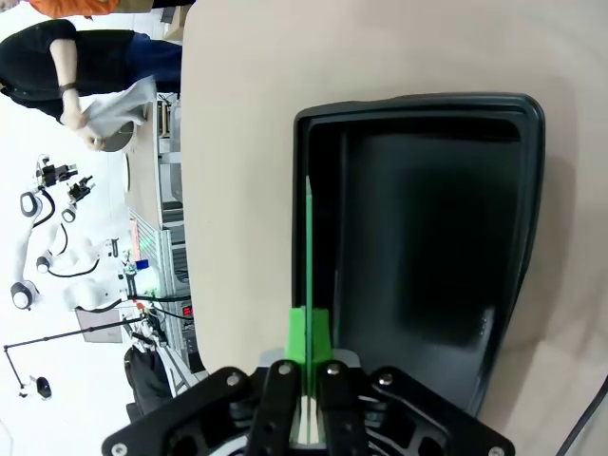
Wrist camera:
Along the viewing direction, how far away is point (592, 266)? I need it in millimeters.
Seen from the camera, point (592, 266) lies at a depth of 101 mm.
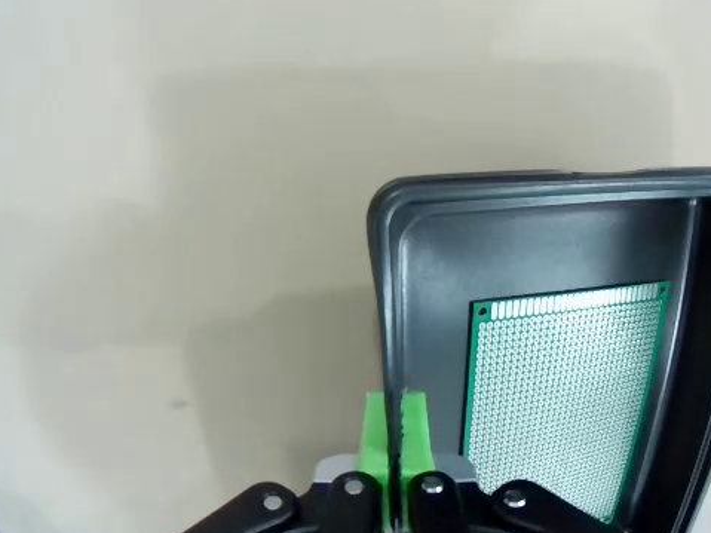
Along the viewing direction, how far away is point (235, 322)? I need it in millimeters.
Seen from the camera, point (235, 322) lies at a depth of 190 mm.
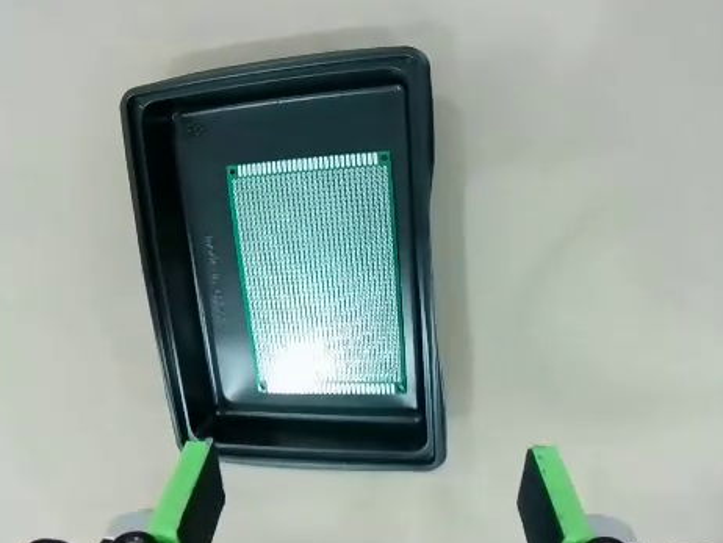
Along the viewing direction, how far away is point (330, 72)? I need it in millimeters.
Seen from the camera, point (330, 72) lies at a depth of 221 mm.
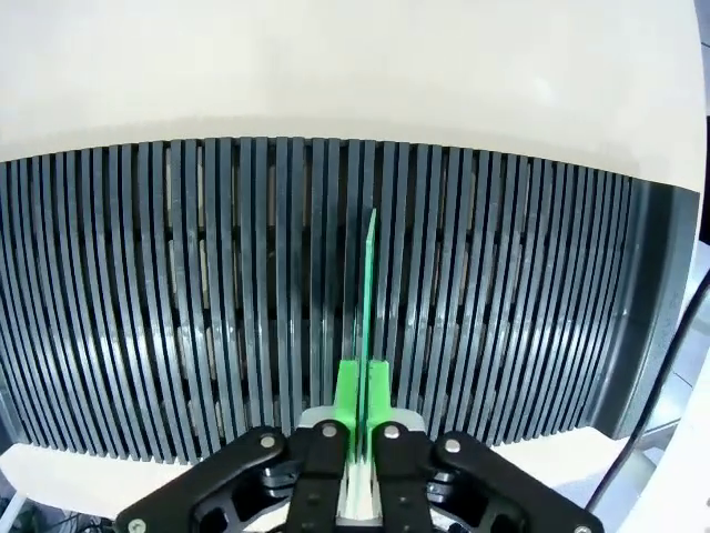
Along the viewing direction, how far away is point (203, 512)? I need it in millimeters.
Seen from the camera, point (203, 512) lies at a depth of 76 mm.
